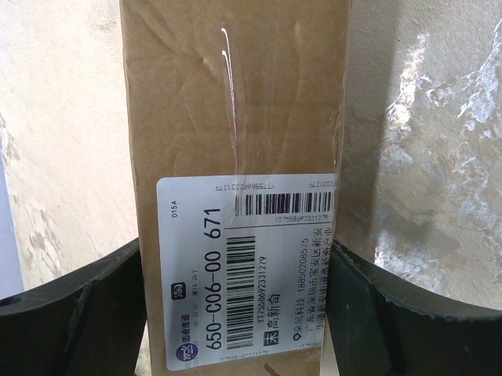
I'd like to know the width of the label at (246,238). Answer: Roughly 2.5 in
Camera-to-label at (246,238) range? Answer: Roughly 4.4 in
